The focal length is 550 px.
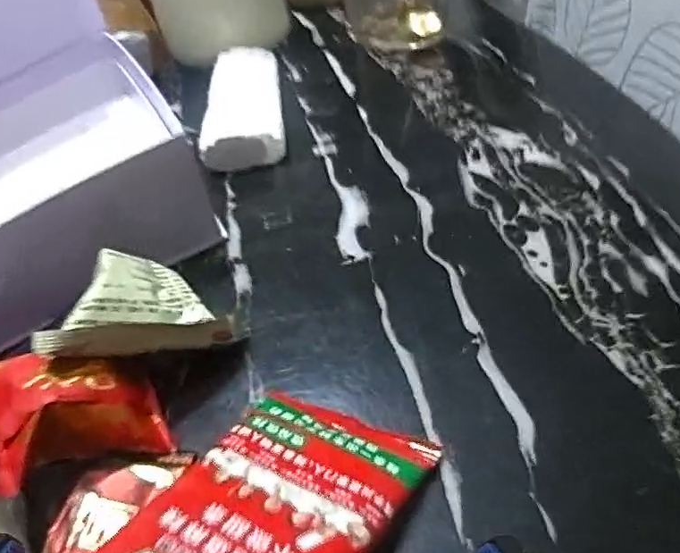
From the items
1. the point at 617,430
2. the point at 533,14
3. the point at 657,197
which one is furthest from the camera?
the point at 533,14

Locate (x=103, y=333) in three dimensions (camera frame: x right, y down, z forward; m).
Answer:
(-0.075, 0.017, 0.164)

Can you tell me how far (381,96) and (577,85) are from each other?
0.429 feet

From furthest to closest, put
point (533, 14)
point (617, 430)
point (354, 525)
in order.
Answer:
point (533, 14) > point (617, 430) > point (354, 525)

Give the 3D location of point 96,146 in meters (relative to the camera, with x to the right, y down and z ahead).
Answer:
(-0.156, -0.092, 0.333)

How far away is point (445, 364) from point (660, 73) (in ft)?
1.02

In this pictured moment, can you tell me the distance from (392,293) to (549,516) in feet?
0.33

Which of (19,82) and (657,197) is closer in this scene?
(657,197)

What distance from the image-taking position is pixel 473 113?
0.30 meters

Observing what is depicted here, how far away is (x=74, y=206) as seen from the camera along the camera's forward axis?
200 mm

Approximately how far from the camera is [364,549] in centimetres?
12.3

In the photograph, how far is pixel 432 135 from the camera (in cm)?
28.9

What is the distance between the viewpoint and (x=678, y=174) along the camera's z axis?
9.97 inches

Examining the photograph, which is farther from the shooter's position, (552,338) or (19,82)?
(19,82)

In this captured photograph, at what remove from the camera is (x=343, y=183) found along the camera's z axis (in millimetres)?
267

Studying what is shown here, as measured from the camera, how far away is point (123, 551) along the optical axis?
0.11 meters

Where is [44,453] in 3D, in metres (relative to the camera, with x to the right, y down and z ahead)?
(-0.094, 0.055, 0.151)

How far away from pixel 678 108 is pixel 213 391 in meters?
0.36

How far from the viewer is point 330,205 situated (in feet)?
0.84

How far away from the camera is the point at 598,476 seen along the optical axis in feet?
0.49

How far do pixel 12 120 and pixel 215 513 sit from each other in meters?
0.36

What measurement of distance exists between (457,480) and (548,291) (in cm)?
8.7
